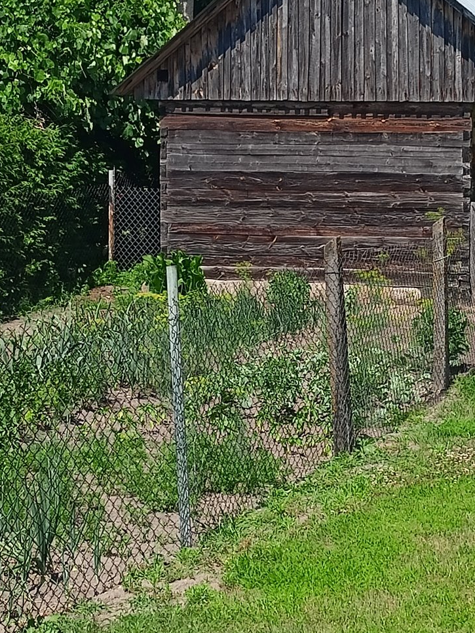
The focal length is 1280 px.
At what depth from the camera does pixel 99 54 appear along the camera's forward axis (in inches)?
790

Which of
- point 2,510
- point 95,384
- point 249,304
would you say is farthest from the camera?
point 249,304

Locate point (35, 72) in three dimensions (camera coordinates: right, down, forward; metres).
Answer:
(-3.09, -3.74, 19.70)

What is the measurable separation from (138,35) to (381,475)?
13718 millimetres

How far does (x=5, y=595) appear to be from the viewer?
259 inches

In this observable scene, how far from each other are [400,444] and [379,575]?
9.17 ft

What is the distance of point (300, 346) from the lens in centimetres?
1142

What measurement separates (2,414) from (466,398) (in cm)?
442

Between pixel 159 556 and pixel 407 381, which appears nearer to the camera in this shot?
pixel 159 556

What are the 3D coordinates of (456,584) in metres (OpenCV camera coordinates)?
(1.14, 1.39, 6.60)

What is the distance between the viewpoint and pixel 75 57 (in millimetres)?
20073

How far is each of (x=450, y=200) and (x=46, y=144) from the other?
223 inches

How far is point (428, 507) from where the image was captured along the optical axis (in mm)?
7907

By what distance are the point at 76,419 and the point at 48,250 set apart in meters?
9.19

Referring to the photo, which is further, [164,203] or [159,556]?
[164,203]

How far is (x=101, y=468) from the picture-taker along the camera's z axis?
806cm

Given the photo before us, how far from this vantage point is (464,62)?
1673cm

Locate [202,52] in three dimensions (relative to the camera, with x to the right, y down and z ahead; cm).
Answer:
(-51, -382, 1842)

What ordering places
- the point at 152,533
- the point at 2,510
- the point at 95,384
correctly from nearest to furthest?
the point at 2,510
the point at 152,533
the point at 95,384

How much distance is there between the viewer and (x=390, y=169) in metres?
17.8

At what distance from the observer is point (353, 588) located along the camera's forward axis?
660cm

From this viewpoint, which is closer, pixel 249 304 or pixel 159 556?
pixel 159 556

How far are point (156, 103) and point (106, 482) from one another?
12430 mm
